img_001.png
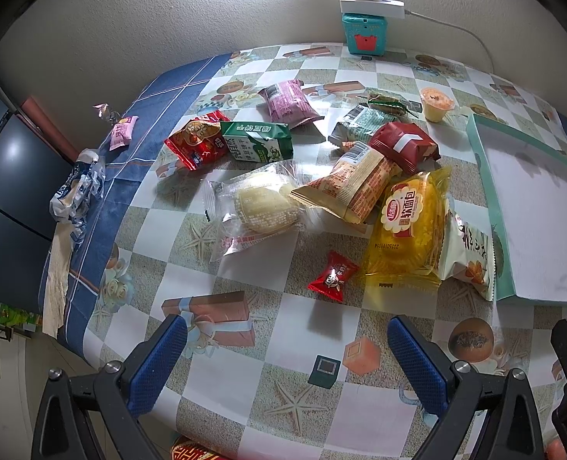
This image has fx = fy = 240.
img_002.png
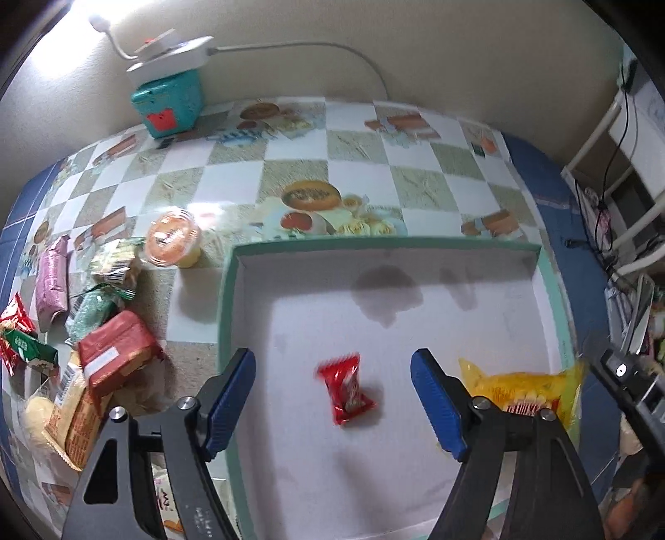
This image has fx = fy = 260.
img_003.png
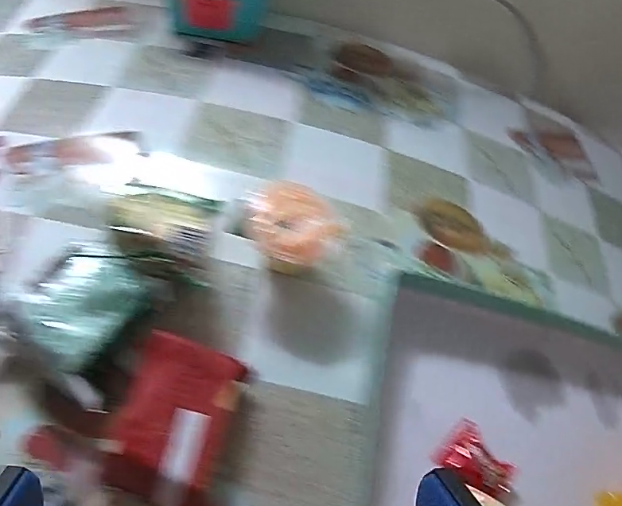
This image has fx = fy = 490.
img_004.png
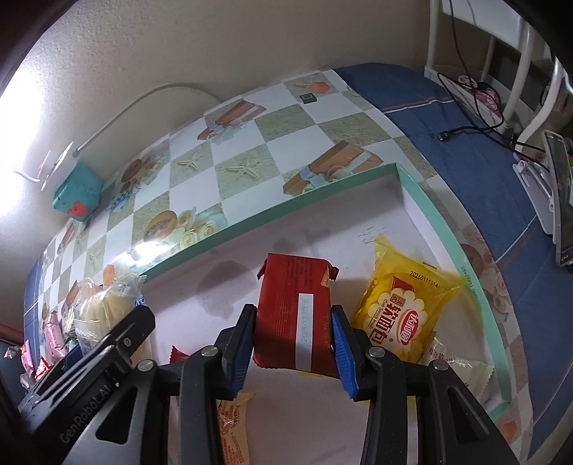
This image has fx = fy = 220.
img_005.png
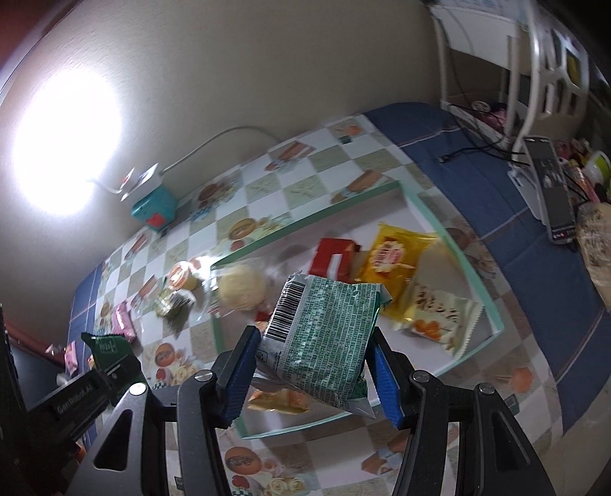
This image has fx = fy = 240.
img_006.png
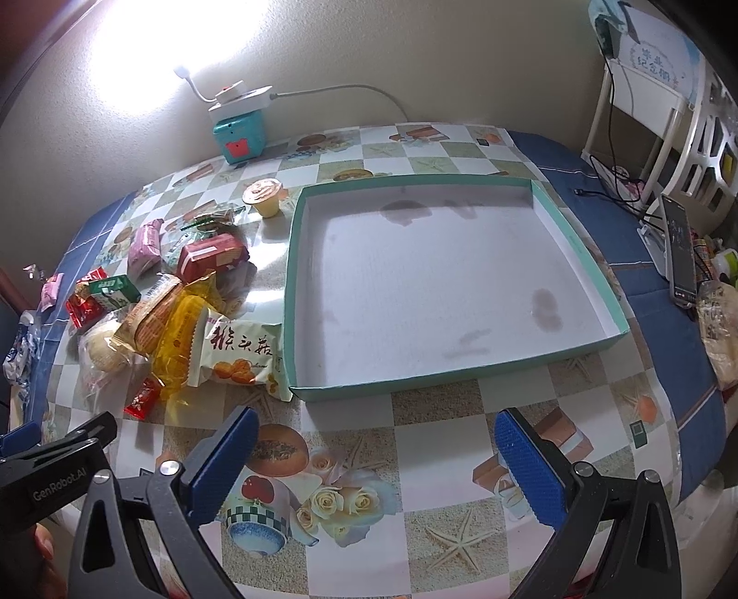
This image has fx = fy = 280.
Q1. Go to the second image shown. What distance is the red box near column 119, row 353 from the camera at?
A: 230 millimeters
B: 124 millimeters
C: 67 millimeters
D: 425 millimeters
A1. B

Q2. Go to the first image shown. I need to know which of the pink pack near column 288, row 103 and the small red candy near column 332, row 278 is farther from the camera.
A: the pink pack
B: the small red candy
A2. A

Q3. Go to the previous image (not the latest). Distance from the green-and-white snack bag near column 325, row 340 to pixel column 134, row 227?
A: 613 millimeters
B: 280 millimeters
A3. A

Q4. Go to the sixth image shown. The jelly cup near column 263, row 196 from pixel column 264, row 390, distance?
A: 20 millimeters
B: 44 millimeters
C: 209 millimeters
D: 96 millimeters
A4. C

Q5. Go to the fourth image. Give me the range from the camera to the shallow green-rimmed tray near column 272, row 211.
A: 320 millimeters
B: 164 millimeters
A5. B

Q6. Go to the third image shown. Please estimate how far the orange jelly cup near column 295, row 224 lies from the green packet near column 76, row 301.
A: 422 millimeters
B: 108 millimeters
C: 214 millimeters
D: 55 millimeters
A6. B

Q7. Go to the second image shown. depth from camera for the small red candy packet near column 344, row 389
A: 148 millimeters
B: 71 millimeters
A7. A

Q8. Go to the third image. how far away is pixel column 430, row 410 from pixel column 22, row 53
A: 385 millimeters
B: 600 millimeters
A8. A

